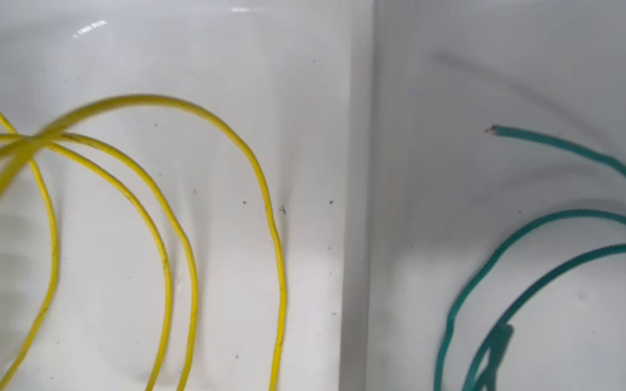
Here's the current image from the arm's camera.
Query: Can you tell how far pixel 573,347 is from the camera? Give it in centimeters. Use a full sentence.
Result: Looking through the camera, pixel 573,347 is about 15.4 centimeters away.
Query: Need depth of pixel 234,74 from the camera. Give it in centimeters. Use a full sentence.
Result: The distance from the camera to pixel 234,74 is 19.0 centimeters.
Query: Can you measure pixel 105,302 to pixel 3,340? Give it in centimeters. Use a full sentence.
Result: The direct distance between pixel 105,302 and pixel 3,340 works out to 4.2 centimeters.
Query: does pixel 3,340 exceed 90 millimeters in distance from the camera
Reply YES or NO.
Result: YES.
